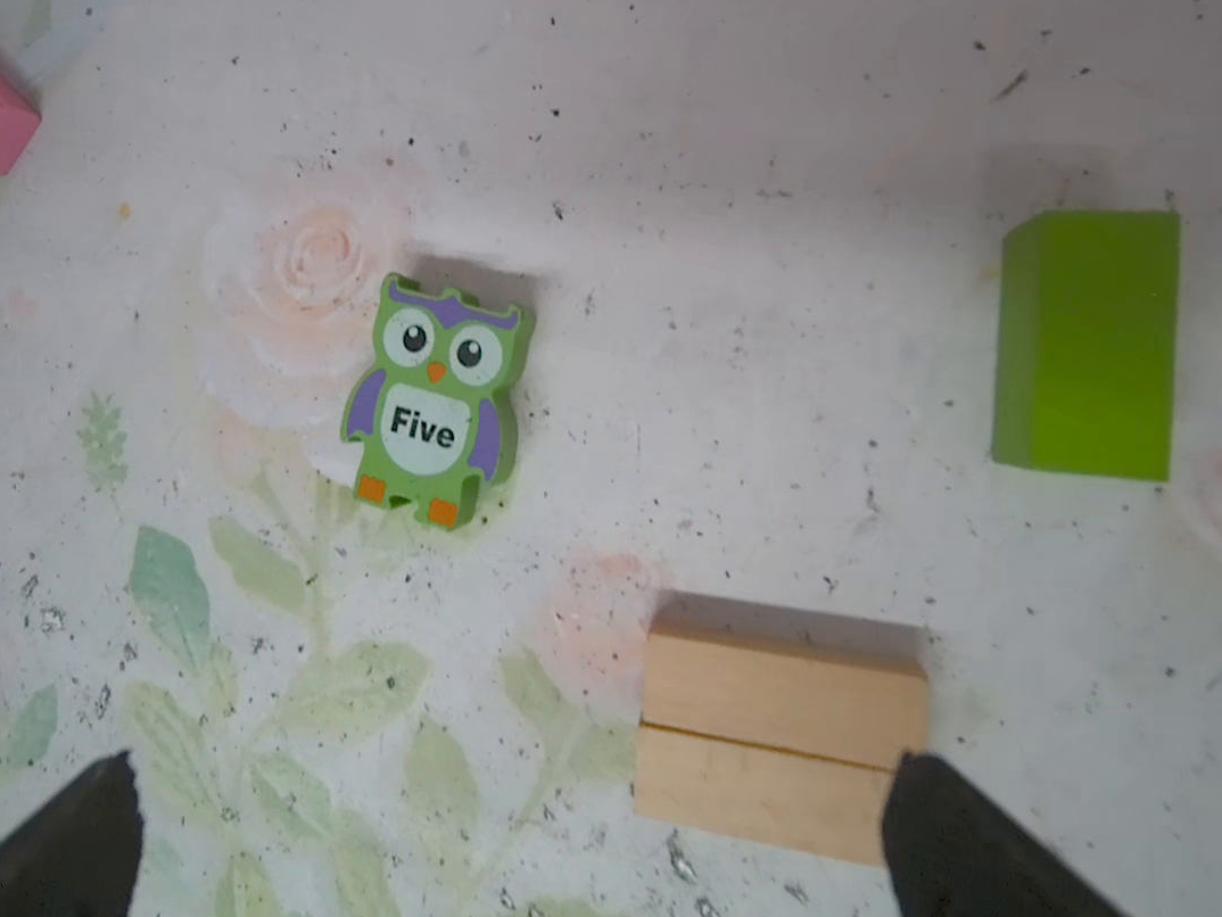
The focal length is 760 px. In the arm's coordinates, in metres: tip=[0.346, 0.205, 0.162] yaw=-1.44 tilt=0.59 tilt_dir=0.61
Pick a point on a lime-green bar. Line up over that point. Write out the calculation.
Lime-green bar: at (1084, 345)
Where the gripper would land: (646, 559)
Error right in the picture ≈ 0.109 m
Error up in the picture ≈ 0.058 m
Picture right, in the arm's axes = (cos(yaw), sin(yaw)) = (cos(-1.44), sin(-1.44)) = (0.130, -0.991)
Picture up, in the arm's axes = (-sin(yaw), cos(yaw)) = (0.991, 0.130)
Move = error right × picture right + error up × picture up = 0.109 × (0.130, -0.991) + 0.058 × (0.991, 0.130) = (0.072, -0.100) m
Target = tip + move = (0.346, 0.205) + (0.072, -0.100) = (0.418, 0.105) m
Length of the move = √(0.072² + (-0.100)²) = 0.123 m
Lined up to begin with (within 0.02 m)? 0.123 ≥ 0.02, so no
